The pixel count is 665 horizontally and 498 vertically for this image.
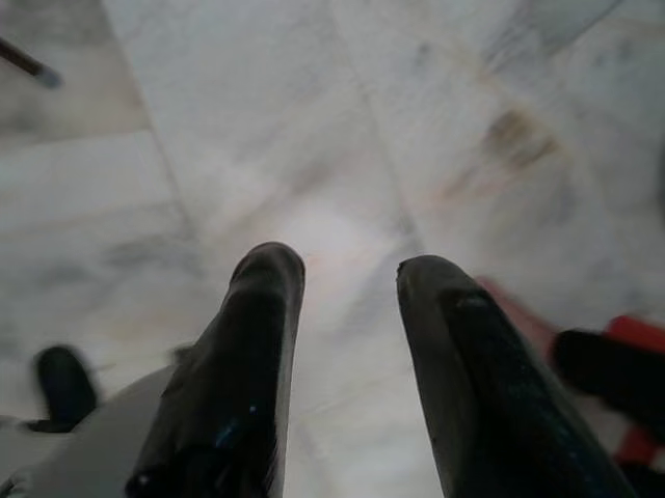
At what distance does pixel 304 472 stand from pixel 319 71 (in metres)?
0.607

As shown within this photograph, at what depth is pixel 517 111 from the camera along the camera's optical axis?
65.9cm

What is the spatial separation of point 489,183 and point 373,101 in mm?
224

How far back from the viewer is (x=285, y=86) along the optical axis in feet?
2.047

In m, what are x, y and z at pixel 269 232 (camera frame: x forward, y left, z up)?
(0.616, 0.094, 0.017)

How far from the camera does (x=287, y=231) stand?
61.8 cm

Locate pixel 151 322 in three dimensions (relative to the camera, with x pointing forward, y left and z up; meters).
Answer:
(0.593, 0.262, -0.112)

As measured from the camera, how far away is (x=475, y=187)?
647 millimetres

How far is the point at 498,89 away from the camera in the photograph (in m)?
0.654

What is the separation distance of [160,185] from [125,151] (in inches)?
2.75

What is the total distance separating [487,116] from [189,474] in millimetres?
690

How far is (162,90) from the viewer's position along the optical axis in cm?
59.9

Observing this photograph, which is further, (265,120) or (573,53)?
(573,53)

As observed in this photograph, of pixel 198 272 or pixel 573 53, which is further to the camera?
pixel 573 53

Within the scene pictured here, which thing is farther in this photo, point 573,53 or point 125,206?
point 573,53

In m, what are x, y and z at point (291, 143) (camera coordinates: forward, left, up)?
(0.623, 0.062, 0.152)

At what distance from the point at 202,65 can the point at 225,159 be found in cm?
14.0

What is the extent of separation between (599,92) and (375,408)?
650 mm

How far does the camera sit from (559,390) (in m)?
0.062

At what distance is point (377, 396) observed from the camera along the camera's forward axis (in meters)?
0.622

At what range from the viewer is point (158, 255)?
598 millimetres
